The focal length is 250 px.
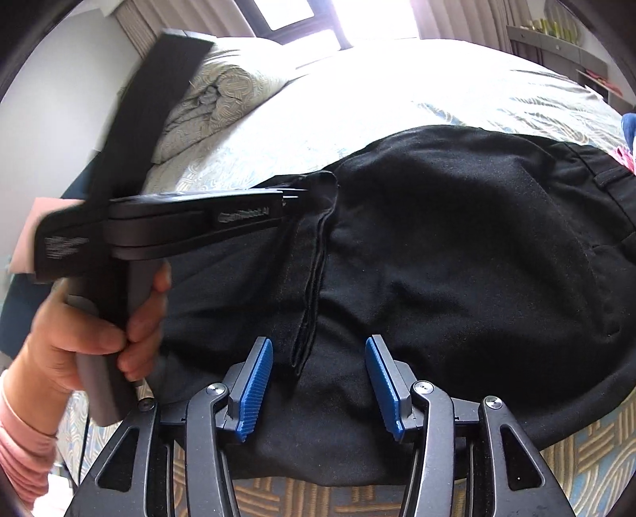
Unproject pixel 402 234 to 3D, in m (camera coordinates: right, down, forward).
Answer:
(0.048, -0.026, 0.139)

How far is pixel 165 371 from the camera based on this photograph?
0.149 meters

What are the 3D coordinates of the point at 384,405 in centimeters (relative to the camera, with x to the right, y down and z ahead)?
(2.4, 4.9, 8.4)

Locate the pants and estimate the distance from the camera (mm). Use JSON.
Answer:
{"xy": [456, 247], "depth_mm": 117}

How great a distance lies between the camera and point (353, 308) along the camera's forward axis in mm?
131

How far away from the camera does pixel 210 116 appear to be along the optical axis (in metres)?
0.583

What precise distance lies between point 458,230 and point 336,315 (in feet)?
0.274

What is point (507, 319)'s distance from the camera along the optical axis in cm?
8.8

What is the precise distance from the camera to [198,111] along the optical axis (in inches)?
22.83

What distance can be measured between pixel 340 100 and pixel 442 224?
384 mm

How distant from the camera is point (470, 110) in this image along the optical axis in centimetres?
21.5

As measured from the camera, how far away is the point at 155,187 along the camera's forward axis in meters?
0.564

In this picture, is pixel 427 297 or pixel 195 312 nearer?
pixel 427 297

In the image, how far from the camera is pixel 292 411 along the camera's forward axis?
11.2cm

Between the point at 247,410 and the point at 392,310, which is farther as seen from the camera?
the point at 392,310

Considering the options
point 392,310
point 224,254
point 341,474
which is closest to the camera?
point 341,474

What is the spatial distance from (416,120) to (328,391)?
0.299 metres

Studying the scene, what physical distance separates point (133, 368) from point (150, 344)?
0.058 ft
